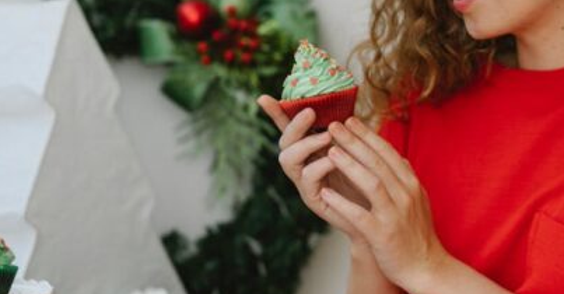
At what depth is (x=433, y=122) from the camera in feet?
5.50

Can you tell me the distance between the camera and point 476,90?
1659 mm

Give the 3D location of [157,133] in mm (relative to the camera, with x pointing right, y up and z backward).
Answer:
(-271, 29, -2828)

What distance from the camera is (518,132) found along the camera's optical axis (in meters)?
1.57

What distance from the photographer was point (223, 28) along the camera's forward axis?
271cm

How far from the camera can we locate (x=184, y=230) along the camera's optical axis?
2846 millimetres

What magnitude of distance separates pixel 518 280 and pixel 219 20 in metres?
1.33

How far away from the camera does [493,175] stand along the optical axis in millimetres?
1560

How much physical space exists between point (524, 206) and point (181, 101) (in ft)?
4.34

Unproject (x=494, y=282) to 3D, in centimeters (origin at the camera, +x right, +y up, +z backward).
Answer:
(25, -16, -151)

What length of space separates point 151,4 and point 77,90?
1.19ft

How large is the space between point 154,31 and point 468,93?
1.17 m

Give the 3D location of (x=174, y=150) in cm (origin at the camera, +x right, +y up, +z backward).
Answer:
(-23, -1, -283)

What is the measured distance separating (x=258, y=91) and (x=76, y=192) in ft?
1.66

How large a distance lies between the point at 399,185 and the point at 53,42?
113 centimetres

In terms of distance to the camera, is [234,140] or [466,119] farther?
[234,140]

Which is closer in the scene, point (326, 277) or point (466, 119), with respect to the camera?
point (466, 119)

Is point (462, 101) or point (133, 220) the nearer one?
point (462, 101)

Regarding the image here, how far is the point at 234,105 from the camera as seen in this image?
2734mm

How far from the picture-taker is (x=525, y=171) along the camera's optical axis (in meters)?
1.54

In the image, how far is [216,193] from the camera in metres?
2.79

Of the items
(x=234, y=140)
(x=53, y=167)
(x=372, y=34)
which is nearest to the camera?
(x=372, y=34)

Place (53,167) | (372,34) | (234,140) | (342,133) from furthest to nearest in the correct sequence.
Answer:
(234,140)
(53,167)
(372,34)
(342,133)
